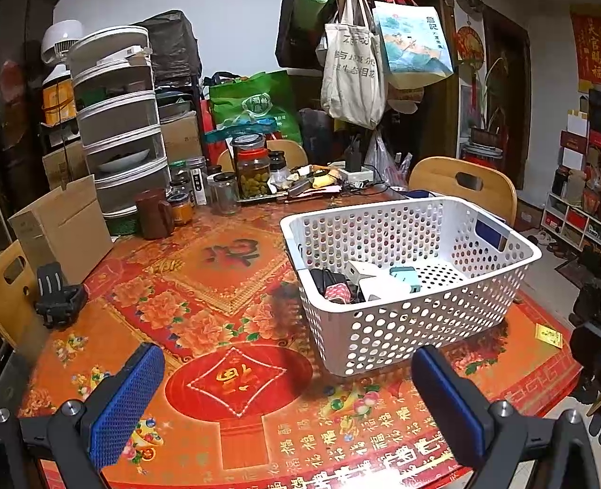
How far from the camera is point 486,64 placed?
6.454 feet

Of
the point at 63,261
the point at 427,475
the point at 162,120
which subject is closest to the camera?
the point at 427,475

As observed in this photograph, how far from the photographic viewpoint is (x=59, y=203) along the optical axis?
468 millimetres

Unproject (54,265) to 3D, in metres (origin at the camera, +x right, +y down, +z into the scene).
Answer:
(-0.480, 0.033, 0.414)

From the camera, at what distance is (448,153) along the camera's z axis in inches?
88.21

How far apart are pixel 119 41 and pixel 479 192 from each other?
45.39 inches

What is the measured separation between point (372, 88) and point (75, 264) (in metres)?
1.092

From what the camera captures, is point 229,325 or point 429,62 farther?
point 429,62

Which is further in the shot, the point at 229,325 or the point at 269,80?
the point at 269,80

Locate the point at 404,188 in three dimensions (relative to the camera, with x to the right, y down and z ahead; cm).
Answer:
(39.2, -21.3, 103.5)

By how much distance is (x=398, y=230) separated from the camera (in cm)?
48.1

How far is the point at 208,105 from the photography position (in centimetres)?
133.5

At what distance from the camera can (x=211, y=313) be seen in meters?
0.441

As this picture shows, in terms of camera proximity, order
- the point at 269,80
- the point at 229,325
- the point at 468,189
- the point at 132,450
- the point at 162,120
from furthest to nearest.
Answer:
the point at 269,80 > the point at 162,120 > the point at 468,189 > the point at 229,325 > the point at 132,450

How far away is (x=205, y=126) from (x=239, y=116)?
184mm

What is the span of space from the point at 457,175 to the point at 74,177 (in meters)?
1.643

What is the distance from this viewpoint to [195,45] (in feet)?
3.632

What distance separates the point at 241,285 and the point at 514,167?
3476 millimetres

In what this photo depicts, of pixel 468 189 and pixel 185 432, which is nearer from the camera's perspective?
pixel 185 432

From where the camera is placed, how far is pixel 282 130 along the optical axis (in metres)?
1.333

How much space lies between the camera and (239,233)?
2.287 ft

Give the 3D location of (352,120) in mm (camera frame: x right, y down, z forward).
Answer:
(205, -486, 1050)

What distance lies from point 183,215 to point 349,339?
64.9 cm
